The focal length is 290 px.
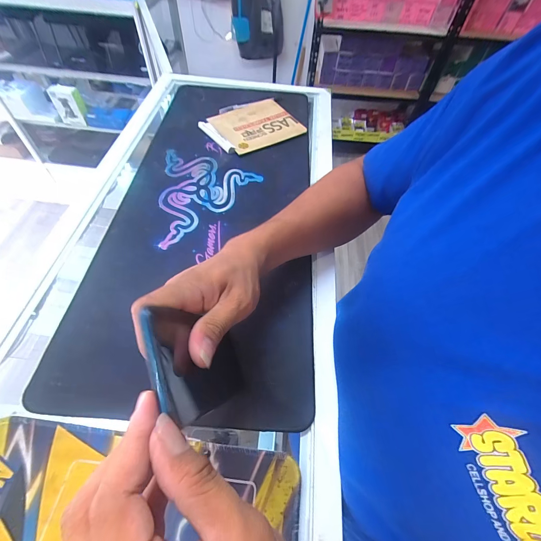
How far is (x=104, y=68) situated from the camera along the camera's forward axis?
2179mm

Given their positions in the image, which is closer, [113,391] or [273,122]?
[113,391]

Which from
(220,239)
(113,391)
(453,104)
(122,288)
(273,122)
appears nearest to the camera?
(453,104)

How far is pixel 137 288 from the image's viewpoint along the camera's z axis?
1.235 ft

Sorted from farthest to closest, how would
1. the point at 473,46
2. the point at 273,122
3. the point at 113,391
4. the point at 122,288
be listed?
the point at 473,46 → the point at 273,122 → the point at 122,288 → the point at 113,391

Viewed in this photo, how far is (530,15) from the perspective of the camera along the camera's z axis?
67.10 inches

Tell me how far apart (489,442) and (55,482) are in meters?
0.34

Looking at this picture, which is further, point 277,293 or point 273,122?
point 273,122

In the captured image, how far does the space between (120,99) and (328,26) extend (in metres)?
1.43

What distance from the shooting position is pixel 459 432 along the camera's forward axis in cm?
15.9

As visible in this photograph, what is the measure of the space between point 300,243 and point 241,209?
159 millimetres

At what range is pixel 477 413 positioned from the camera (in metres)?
0.15

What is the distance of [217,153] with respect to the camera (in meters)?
0.54

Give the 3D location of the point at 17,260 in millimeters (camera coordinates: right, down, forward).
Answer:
(-1417, -58, 1627)

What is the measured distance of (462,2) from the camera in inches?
61.18

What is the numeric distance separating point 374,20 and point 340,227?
8.101 ft

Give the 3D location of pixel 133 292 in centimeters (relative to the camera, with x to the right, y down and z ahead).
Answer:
(-17.6, 2.8, 37.3)

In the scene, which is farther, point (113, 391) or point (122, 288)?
point (122, 288)

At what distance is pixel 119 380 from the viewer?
12.53 inches

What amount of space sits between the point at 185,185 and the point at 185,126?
0.18 metres

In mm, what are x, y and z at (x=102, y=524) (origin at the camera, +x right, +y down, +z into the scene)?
(-66, 100, 114)

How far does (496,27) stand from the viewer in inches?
72.24

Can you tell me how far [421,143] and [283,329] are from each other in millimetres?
243
